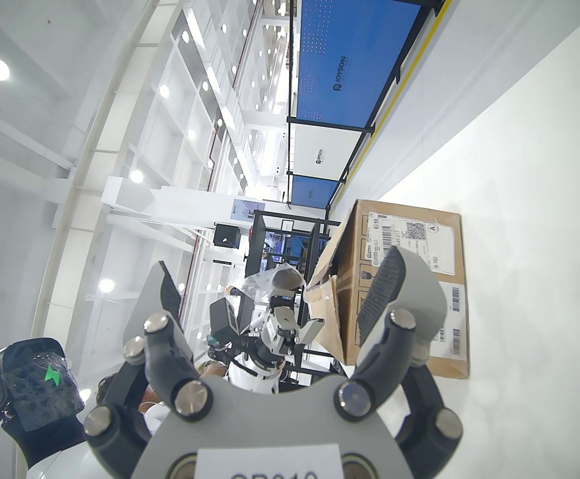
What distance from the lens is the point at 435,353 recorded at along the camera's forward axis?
0.287m

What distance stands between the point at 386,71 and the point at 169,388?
2949 millimetres

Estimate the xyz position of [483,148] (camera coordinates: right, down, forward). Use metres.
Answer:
(0.272, -0.126, 0.289)

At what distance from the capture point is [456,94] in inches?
50.87

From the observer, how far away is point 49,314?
3.289m

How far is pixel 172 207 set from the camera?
4.353 metres

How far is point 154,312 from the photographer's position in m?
0.083

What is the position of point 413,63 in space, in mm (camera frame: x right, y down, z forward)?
(1157, -1627, 1913)

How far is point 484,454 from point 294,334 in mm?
261

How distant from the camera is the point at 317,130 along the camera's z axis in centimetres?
306.0

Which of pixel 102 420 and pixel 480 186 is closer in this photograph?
pixel 102 420

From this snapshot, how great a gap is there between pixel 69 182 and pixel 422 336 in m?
5.086

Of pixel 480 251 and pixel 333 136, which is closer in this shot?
pixel 480 251

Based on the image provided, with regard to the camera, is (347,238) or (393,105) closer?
(347,238)

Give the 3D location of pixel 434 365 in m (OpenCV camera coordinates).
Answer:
(0.194, 0.169, 0.283)

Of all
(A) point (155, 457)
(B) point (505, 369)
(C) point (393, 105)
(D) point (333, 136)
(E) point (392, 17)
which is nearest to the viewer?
(A) point (155, 457)

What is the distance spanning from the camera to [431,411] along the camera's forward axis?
0.065 metres

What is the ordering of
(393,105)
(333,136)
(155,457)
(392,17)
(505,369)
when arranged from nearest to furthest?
(155,457) < (505,369) < (392,17) < (393,105) < (333,136)

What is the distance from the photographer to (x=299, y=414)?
0.056 m

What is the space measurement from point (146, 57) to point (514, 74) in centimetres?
533.9

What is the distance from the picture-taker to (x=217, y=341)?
0.323 meters

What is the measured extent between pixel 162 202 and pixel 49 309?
2.549 metres

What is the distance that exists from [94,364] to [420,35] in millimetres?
6704
